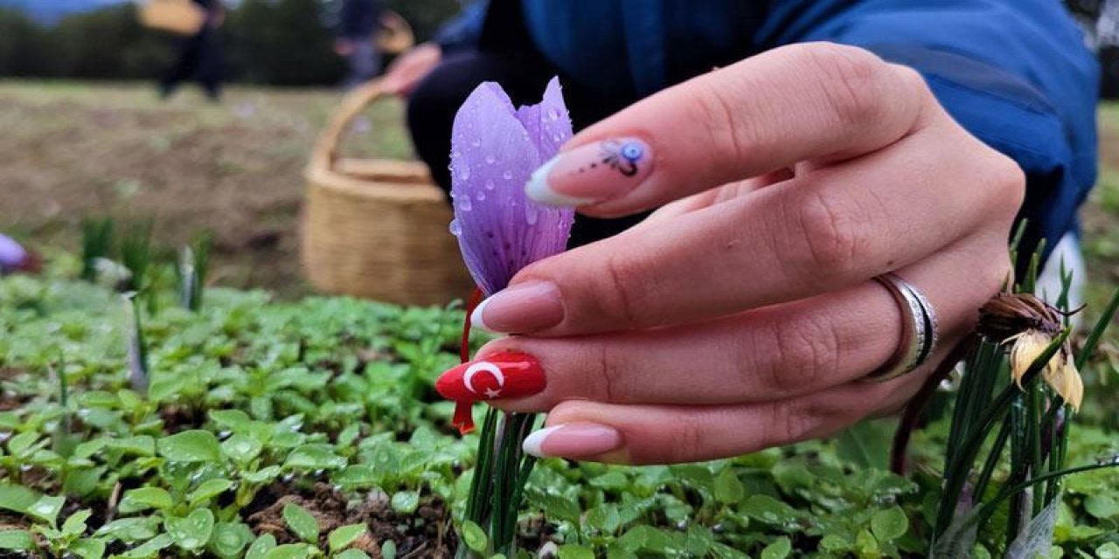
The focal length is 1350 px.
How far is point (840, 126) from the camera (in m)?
0.202
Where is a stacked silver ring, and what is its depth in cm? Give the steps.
Position in the image: (911, 328)
Endpoints: (904, 374), (911, 284)
Apparent size = sqrt((911 - 904)^2 + (374 - 284)^2) = 90 px
True size ≈ 1.5 cm
Distance from the camera = focal length * true size / apparent size = 1350 * 1.5 / 90 = 22.5 cm
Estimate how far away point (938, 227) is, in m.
0.220
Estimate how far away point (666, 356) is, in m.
0.218
